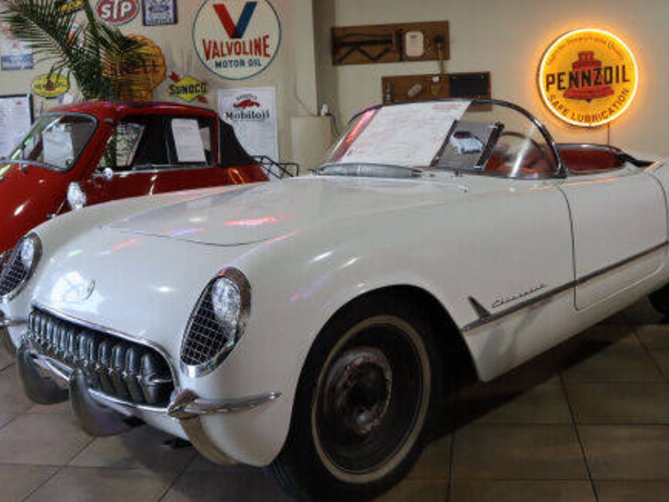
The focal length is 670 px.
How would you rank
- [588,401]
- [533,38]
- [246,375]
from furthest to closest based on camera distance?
[533,38] → [588,401] → [246,375]

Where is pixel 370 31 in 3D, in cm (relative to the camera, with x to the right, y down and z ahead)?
(33, -198, 595)

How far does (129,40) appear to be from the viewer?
6.13 metres

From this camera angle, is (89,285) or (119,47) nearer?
(89,285)

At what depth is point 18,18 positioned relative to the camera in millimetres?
5851

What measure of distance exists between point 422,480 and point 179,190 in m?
2.82

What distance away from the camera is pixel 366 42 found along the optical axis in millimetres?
5968

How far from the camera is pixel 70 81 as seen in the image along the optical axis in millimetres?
6746

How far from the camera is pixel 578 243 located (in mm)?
2530

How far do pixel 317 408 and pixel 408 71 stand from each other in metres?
4.59

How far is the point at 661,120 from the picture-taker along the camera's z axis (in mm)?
5680

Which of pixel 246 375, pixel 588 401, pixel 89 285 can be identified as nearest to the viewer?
pixel 246 375

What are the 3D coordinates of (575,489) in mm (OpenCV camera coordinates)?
(747, 737, 2104)

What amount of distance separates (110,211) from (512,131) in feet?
5.62

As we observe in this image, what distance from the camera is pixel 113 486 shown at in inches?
91.7

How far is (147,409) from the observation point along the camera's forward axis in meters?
1.82

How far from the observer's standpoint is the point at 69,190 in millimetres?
3938

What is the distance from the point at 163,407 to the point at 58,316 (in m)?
0.52

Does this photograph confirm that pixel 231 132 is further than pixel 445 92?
No

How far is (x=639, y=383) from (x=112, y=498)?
7.04 ft

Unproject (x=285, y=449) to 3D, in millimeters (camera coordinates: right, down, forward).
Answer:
(-128, 530, 1860)

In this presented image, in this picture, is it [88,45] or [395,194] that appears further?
[88,45]

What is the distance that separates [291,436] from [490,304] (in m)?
0.78
